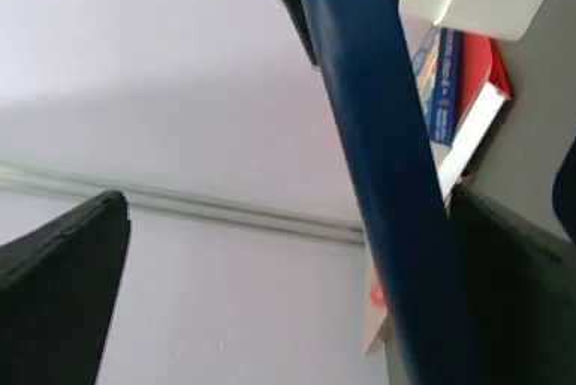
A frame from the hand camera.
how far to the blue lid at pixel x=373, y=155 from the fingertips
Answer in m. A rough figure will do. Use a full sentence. Measured from the fingertips, the blue lid at pixel x=373, y=155 is 0.07 m away.
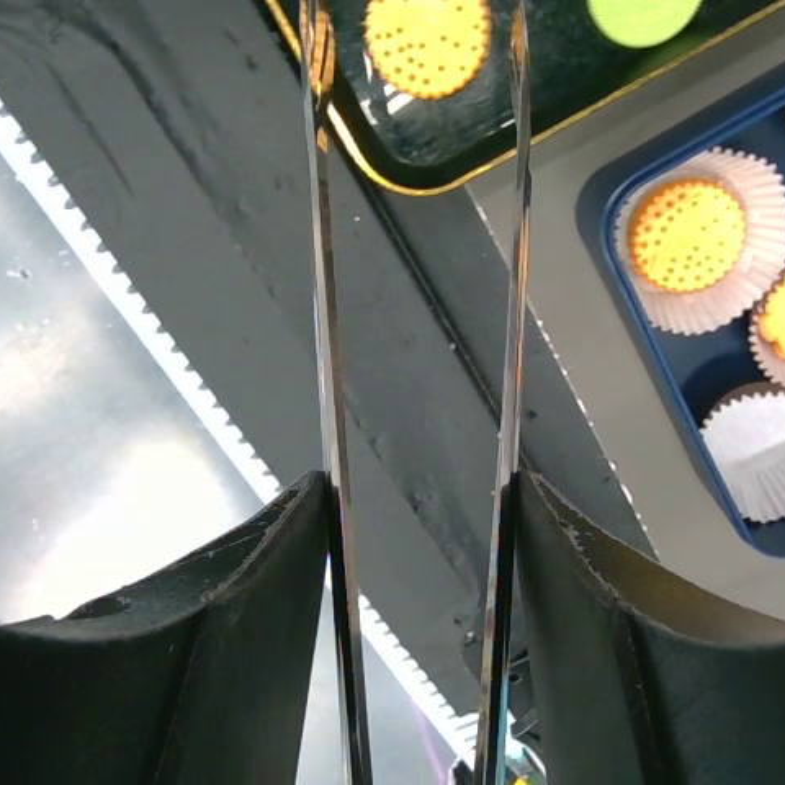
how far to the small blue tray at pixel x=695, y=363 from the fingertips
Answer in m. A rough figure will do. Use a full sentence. Measured from the fingertips, the small blue tray at pixel x=695, y=363 is 0.21 m away.
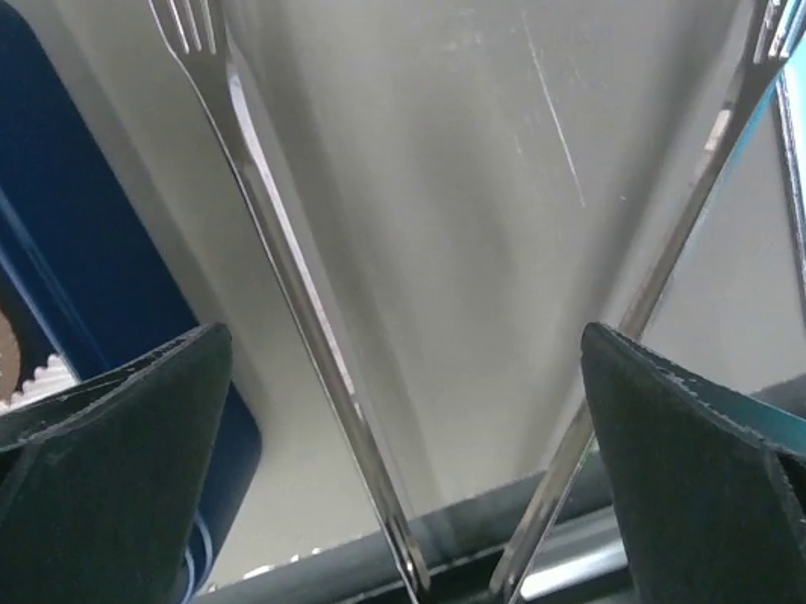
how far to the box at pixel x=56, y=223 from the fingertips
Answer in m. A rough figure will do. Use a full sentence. Measured from the fingertips, the box at pixel x=56, y=223 is 0.09 m away.
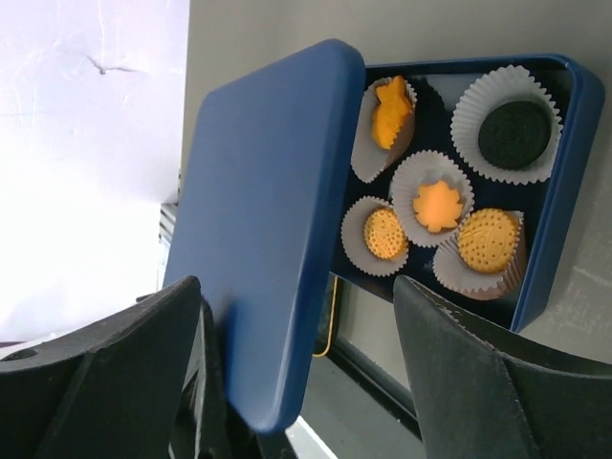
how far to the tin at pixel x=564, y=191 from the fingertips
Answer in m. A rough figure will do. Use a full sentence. Measured from the fingertips, the tin at pixel x=564, y=191 is 0.18 m away.
